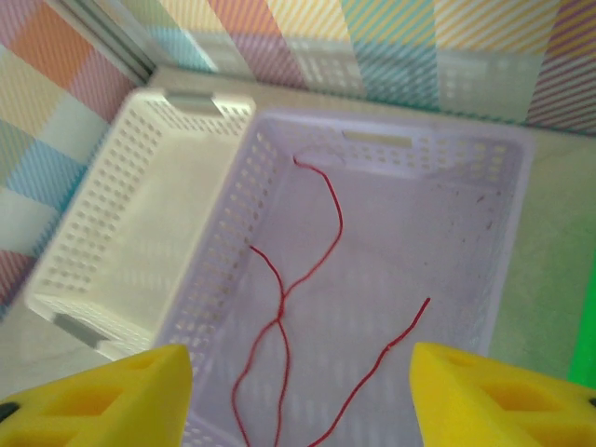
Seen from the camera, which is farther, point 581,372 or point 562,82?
point 562,82

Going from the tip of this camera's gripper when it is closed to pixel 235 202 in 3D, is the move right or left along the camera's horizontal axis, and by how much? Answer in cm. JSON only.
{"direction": "left", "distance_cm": 6.2}

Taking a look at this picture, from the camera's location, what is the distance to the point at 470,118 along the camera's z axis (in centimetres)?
39.8

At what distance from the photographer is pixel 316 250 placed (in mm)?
391

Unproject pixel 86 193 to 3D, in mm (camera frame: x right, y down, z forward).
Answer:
(-260, -40, 455)

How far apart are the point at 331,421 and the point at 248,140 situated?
28.1cm

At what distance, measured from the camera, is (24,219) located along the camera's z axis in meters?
0.58

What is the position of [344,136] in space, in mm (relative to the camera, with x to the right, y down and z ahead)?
(50, -87, 361)

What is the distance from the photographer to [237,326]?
1.297ft

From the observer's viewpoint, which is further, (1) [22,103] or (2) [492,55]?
(1) [22,103]

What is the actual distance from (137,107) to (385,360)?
43.3cm

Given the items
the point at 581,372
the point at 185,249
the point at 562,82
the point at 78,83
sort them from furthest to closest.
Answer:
the point at 78,83
the point at 185,249
the point at 562,82
the point at 581,372

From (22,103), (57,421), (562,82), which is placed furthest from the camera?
(22,103)

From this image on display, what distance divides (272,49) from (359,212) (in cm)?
23.6

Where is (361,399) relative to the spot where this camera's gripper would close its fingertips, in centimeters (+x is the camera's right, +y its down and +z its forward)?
(5.9, 12.1, 23.3)

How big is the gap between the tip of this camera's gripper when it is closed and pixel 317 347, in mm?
277

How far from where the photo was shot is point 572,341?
0.936 feet

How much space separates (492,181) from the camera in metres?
0.33

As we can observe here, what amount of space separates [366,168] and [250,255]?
0.16 m

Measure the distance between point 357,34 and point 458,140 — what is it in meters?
0.16

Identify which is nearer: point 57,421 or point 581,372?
point 57,421

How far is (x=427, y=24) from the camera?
0.32 metres

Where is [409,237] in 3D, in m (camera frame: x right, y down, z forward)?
(0.113, 0.013, 0.358)

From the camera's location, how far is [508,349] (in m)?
0.30

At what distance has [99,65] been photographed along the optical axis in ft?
1.98

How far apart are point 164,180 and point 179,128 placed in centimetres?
7.6

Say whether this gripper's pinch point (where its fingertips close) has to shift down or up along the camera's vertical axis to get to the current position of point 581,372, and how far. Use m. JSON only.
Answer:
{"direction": "down", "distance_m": 0.047}
